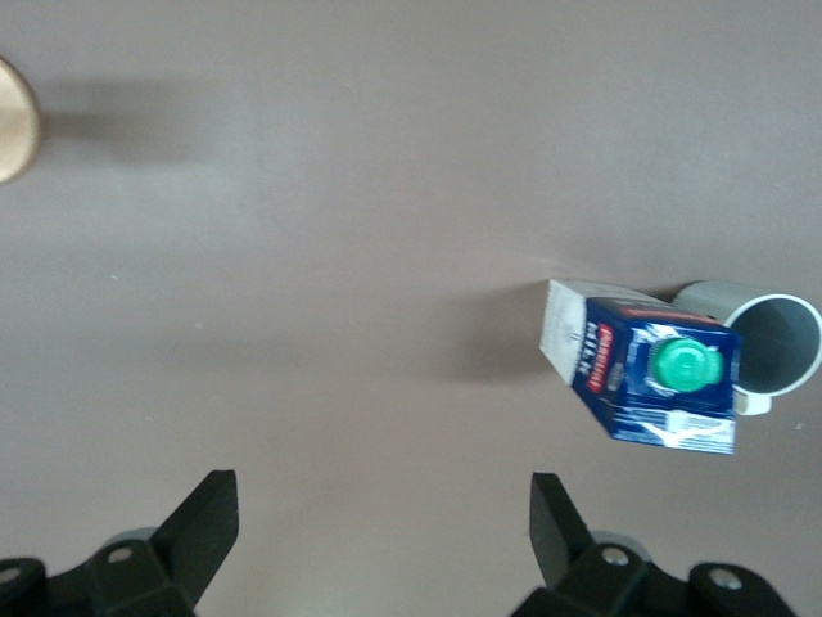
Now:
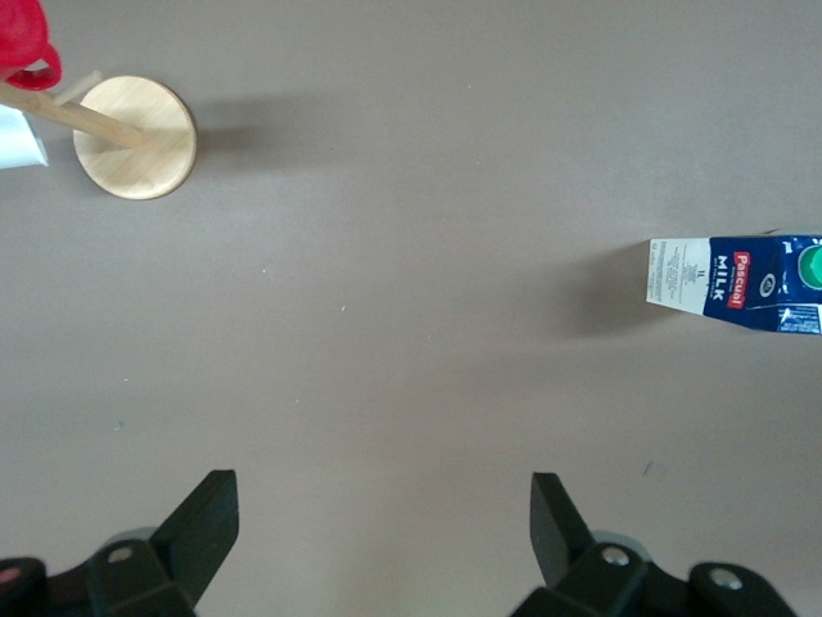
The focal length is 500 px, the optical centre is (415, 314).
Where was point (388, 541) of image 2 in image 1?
[243, 573]
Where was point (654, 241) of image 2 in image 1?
[552, 282]
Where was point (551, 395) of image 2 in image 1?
[426, 441]
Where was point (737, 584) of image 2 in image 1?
on the gripper
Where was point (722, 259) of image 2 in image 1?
[592, 326]
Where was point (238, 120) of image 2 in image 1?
[85, 103]
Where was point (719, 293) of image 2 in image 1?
[585, 367]
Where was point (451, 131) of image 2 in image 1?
[325, 136]
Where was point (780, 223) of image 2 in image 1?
[705, 273]
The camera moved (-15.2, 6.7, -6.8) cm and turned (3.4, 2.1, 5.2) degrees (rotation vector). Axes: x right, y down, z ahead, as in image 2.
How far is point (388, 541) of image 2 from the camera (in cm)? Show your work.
In image 1: (243, 573)
Lens distortion: small
Without the rotation = (243, 573) rotated by (-3.4, -2.1, -5.2) degrees = (243, 632)
Parallax in x = 243 - 388 = -145 px
Pixels from centre = 243 - 415 = -172 px
Depth = (focal length · move right - pixels from centre · move ahead) / parallax = (500 · (-15.2) - (-172) · (-6.8)) / (-145) = (-7600 - 1169.6) / (-145) = -8769.6 / (-145) = 60.5 cm
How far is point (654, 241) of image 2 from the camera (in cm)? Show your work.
In image 1: (552, 282)
Lens distortion: small
Without the rotation = (552, 282) rotated by (-3.4, -2.1, -5.2) degrees = (530, 301)
Parallax in x = 530 - 654 = -124 px
Pixels from centre = 530 - 415 = 115 px
Depth = (focal length · move right - pixels from centre · move ahead) / parallax = (500 · (-15.2) - 115 · (-6.8)) / (-124) = (-7600 - (-782)) / (-124) = -6818 / (-124) = 55.0 cm
